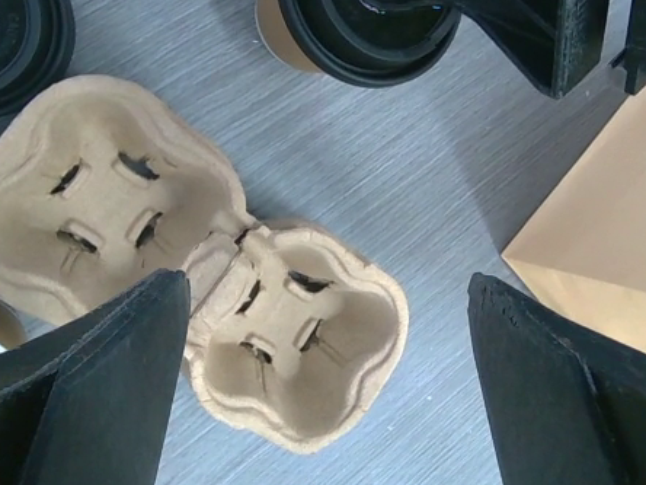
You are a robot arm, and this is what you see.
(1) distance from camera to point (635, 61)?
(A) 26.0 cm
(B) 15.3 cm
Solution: B
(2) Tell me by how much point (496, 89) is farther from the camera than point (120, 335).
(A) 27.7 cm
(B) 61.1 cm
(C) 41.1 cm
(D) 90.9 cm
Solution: A
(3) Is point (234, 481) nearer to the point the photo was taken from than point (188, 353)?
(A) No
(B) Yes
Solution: A
